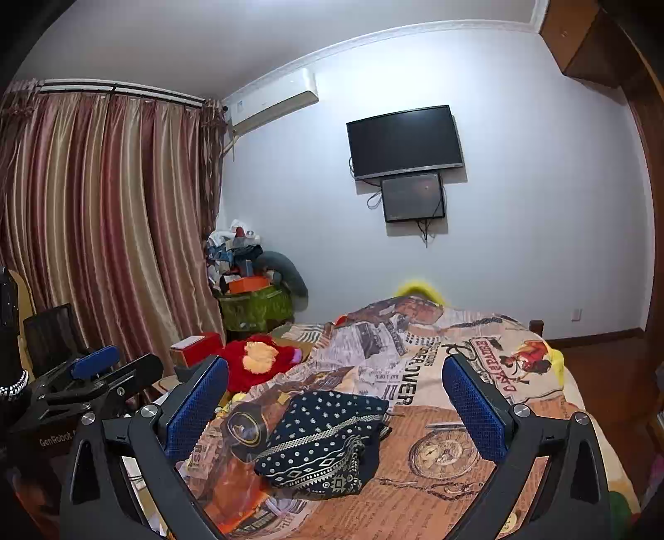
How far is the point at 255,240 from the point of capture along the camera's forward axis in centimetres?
188.1

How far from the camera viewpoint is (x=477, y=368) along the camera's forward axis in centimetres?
54.6

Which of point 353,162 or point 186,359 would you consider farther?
point 353,162

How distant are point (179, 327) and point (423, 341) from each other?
1726mm

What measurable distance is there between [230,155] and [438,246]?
2.020 meters

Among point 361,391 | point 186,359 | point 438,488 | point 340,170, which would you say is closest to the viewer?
point 438,488

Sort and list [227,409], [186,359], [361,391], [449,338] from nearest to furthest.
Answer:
[227,409] → [361,391] → [449,338] → [186,359]

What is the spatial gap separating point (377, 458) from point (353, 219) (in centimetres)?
159.0

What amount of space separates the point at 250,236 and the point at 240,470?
5.633ft

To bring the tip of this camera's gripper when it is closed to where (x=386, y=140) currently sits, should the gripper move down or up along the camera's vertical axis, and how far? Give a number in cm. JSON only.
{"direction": "up", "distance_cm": 95.2}

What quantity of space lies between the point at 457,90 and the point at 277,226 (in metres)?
1.754

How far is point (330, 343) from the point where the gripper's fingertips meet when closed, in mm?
809

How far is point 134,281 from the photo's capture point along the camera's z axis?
1.325 metres

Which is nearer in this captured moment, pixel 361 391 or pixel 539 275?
pixel 361 391

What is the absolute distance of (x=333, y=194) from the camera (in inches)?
70.30

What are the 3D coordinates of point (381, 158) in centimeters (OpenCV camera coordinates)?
(30.4, -79.1, 152.0)

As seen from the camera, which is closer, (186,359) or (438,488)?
(438,488)

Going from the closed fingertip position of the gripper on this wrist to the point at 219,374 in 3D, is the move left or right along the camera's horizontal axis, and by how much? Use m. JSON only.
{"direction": "left", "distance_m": 0.056}

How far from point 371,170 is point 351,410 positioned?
1496 mm

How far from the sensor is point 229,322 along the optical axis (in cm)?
186.7

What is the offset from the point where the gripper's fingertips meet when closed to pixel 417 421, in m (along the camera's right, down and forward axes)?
(0.172, 0.262, 0.330)

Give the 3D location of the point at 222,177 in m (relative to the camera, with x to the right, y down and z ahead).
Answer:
(-1.106, -1.000, 2.189)

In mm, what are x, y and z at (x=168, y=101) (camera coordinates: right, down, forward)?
(-1471, -1573, 1466)

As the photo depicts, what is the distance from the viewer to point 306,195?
6.148ft

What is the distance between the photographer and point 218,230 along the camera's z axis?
7.249ft

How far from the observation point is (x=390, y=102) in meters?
1.442

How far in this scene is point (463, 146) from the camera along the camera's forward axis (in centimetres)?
133.5
